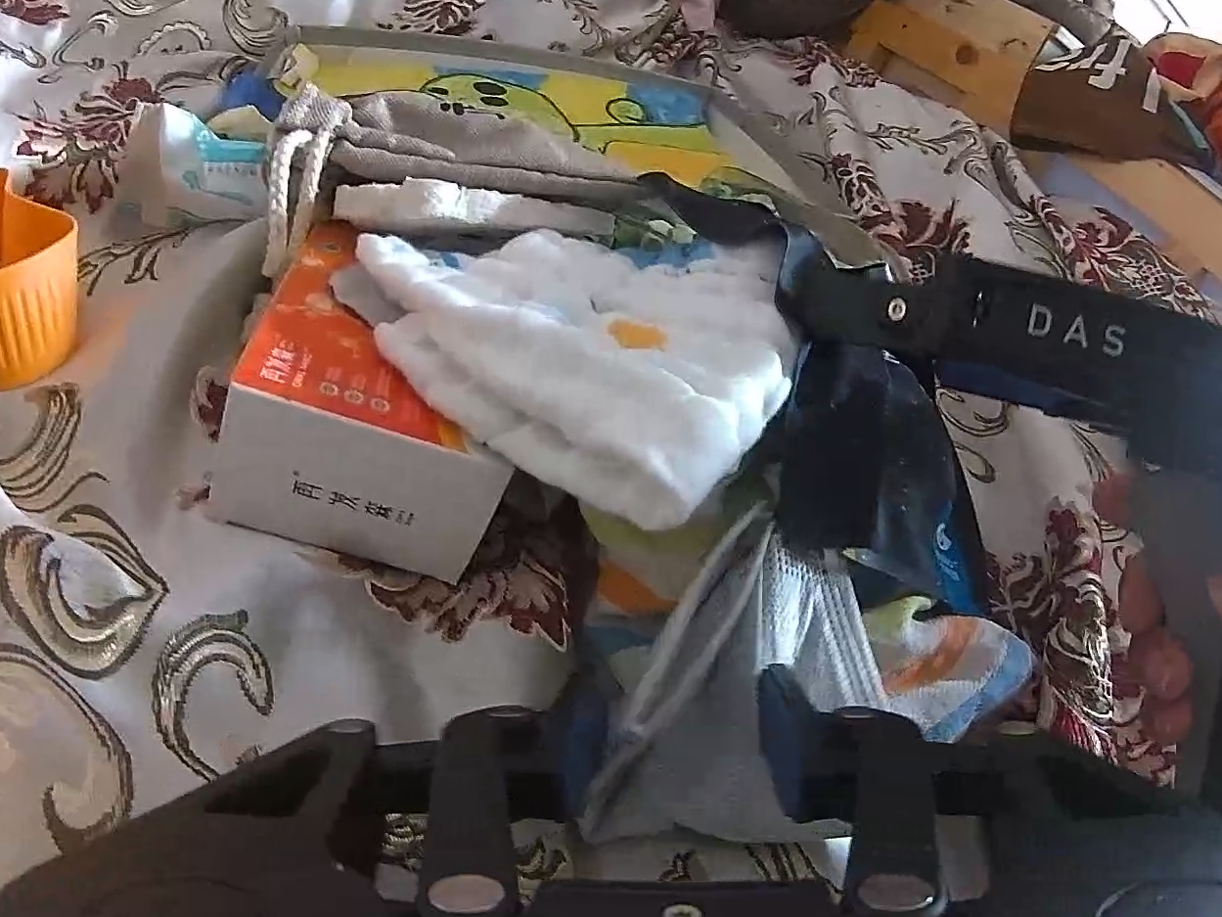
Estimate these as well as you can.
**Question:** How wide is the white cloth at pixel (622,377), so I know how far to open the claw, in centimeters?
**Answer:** around 9.9 cm

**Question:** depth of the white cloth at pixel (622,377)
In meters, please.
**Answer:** around 0.167 m

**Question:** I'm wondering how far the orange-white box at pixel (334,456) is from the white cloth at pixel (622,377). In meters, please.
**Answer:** around 0.072 m

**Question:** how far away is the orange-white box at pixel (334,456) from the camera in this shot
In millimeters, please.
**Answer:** around 161 mm

